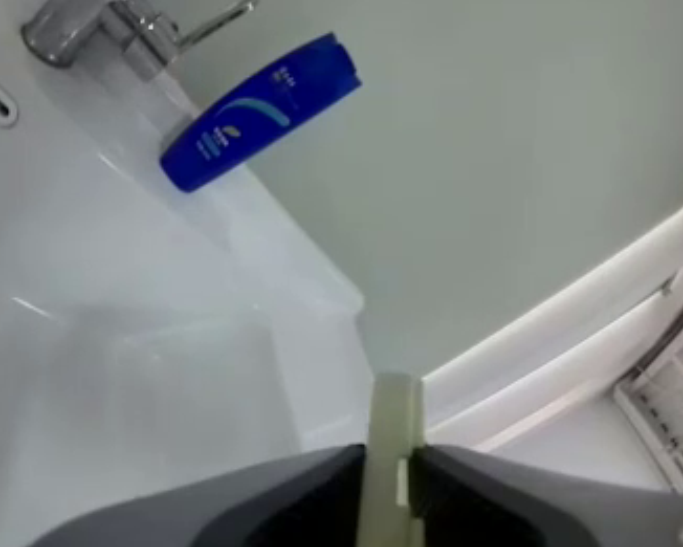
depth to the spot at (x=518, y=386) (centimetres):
179.0
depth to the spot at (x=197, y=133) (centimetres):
23.8
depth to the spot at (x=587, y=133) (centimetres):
58.4
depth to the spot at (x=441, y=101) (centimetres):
47.5
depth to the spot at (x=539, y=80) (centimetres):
47.6
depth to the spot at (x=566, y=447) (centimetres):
268.2
